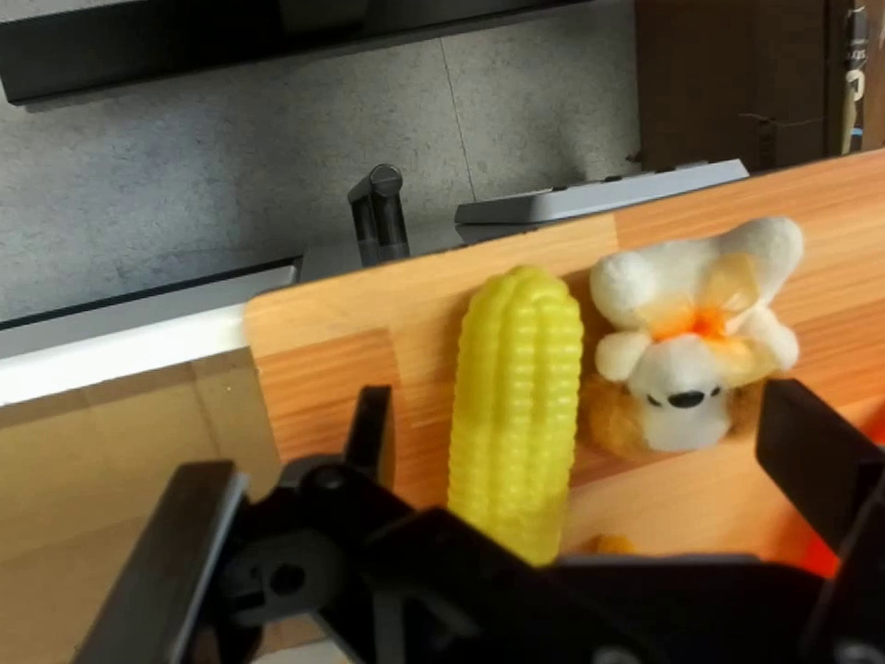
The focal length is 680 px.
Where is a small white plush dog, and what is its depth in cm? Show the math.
Location: (678, 370)
Endpoints: (686, 451), (696, 238)
Apparent size = sqrt((696 - 686)^2 + (451 - 238)^2) = 213 px
Physical size ≈ 5.6 cm
Depth = focal length * physical size / apparent size = 680 * 5.6 / 213 = 17.9 cm
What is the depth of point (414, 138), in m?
0.766
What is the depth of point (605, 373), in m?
0.182
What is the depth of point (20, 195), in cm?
70.3
